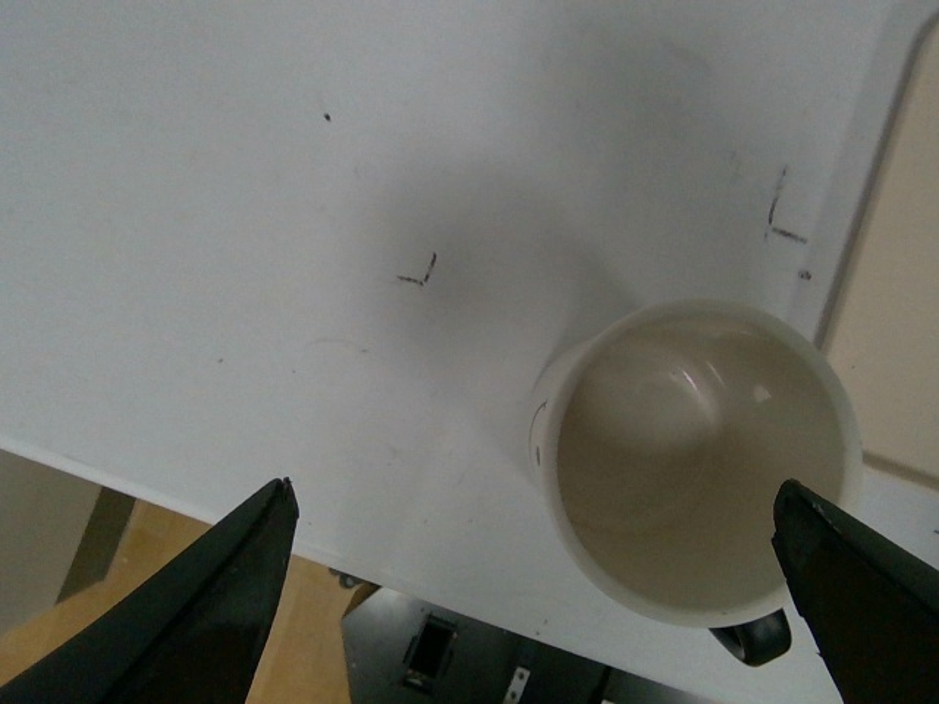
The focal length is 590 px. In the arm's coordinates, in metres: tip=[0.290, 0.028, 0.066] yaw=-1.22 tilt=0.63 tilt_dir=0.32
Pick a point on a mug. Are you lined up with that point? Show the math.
Mug: at (703, 456)
Spot straight below the gripper: (474, 448)
Error right in the image ≈ 0.096 m
Error up in the image ≈ -0.001 m
Image right, in the arm's axes = (cos(yaw), sin(yaw)) = (cos(-1.22), sin(-1.22)) = (0.344, -0.939)
Image up, in the arm's axes = (-sin(yaw), cos(yaw)) = (0.939, 0.344)
Move = error right * image right + error up * image up = 0.096 * (0.344, -0.939) + (-0.001) * (0.939, 0.344) = (0.032, -0.090) m
New position = tip + move = (0.290, 0.028) + (0.032, -0.090) = (0.322, -0.062) m
Length of the move = sqrt(0.032^2 + (-0.090)^2) = 0.096 m
Lined up (within 0.02 m)? 0.096 >= 0.02, so no
